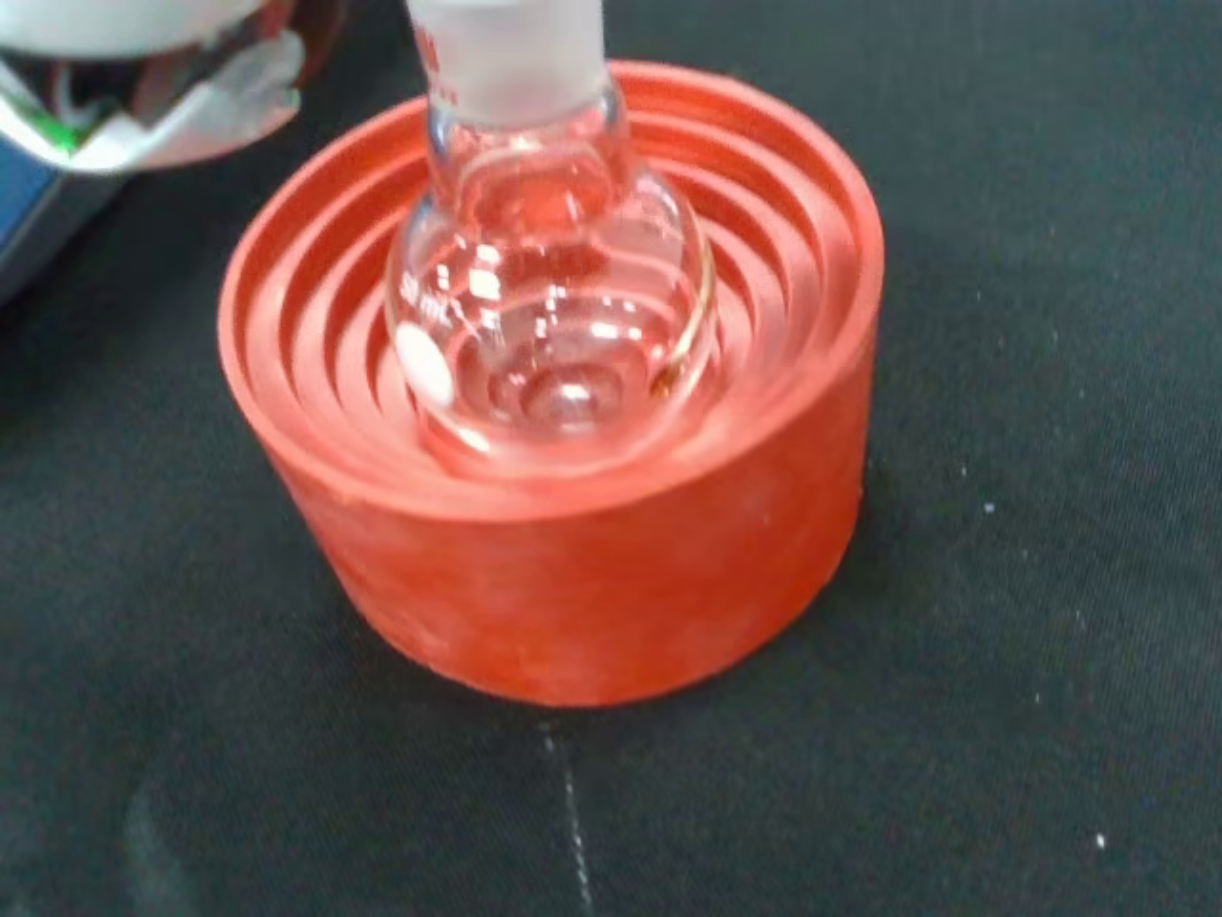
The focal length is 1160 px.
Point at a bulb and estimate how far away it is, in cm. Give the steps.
Pixel: (548, 272)
Edges: (388, 271), (713, 271)
Span in the image = 713 - 388 = 325 px
True span ≈ 4.7 cm
Depth = focal length · true span / span in the image = 1160 · 4.7 / 325 = 16.8 cm
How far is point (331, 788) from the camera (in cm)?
17.2
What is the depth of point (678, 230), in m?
0.166
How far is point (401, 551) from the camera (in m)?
0.151
